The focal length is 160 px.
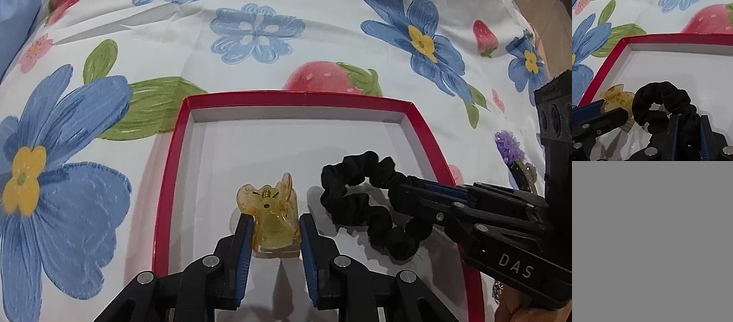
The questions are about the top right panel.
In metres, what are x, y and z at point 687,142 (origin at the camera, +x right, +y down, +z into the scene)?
(0.024, 0.045, 0.111)

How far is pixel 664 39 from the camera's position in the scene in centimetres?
19.8

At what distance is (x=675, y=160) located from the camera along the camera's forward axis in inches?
3.18

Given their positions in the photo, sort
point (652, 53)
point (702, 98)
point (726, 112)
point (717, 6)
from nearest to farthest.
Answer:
1. point (726, 112)
2. point (702, 98)
3. point (717, 6)
4. point (652, 53)

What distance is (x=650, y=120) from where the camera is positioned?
0.15 meters

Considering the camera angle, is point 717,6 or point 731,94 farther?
point 717,6

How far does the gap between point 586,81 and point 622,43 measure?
0.294ft

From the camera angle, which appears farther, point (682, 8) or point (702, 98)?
point (682, 8)

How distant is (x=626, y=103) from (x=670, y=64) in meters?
0.07

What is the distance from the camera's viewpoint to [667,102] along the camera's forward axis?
13.9 cm

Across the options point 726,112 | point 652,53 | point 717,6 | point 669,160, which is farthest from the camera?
point 652,53

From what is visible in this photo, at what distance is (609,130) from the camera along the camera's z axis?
0.15 m

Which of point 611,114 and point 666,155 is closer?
point 666,155

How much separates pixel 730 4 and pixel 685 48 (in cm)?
8.1

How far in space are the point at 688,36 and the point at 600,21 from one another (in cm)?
25.3

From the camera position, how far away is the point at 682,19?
0.22m

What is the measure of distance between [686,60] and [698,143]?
0.331 feet

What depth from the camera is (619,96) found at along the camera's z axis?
0.611ft

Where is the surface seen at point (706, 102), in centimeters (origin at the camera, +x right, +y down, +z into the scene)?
(4.9, 2.1, 14.4)

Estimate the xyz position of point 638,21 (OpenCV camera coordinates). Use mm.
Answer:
(-27, -103, 279)

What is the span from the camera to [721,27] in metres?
0.17

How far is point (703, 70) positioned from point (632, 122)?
97 mm

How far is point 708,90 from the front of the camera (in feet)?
0.49
